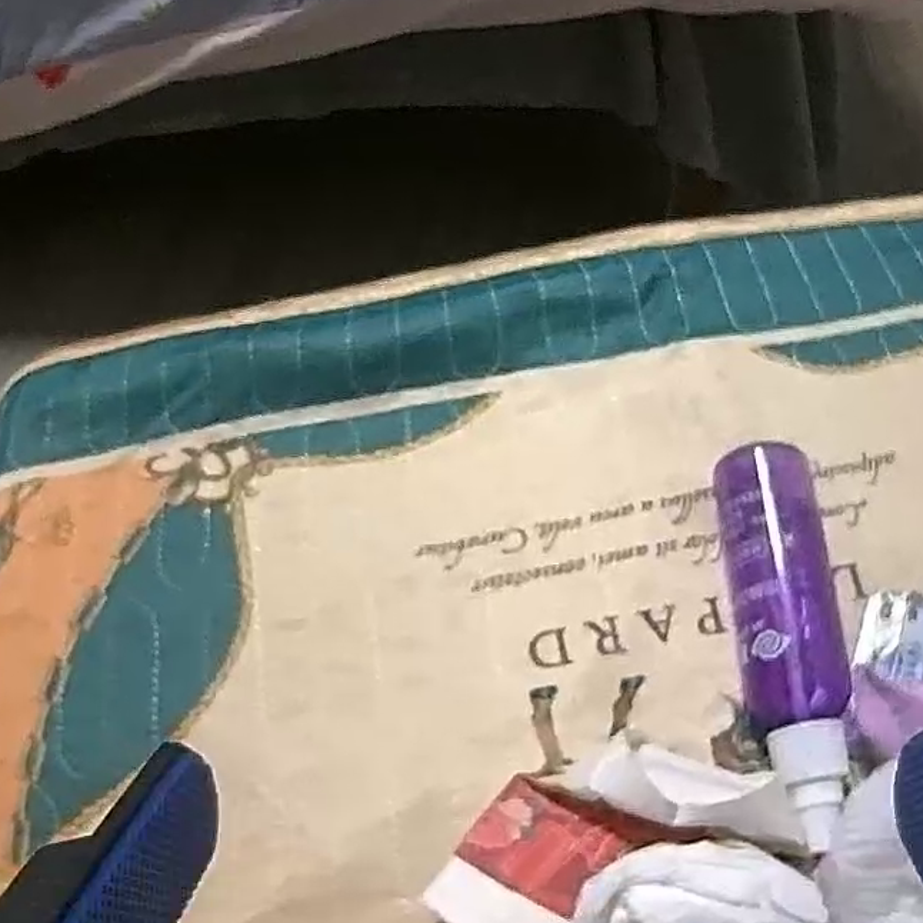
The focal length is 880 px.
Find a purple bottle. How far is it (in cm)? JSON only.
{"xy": [769, 493], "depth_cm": 26.9}
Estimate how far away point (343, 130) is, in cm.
80.0
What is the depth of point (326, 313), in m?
0.339
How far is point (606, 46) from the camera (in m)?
0.497
